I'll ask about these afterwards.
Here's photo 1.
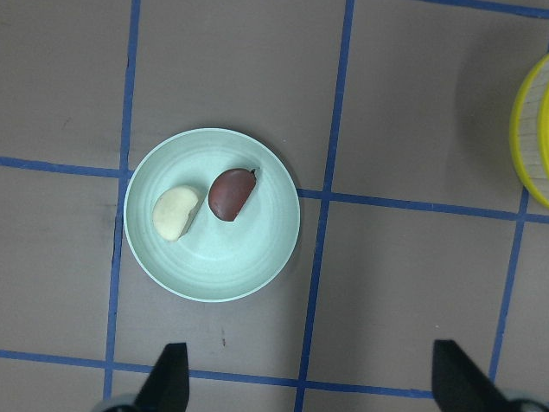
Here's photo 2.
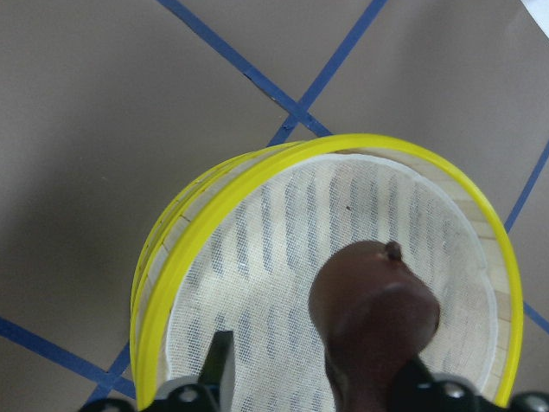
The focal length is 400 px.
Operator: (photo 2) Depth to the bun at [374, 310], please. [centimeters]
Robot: 12.6 centimetres
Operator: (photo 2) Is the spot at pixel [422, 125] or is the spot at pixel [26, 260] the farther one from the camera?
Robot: The spot at pixel [422, 125]
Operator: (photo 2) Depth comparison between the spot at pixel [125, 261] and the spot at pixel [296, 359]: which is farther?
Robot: The spot at pixel [125, 261]
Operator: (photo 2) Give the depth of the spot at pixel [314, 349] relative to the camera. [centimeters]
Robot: 23.3 centimetres
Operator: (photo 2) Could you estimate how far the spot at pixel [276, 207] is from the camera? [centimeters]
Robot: 21.9 centimetres
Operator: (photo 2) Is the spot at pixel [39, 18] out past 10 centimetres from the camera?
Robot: Yes
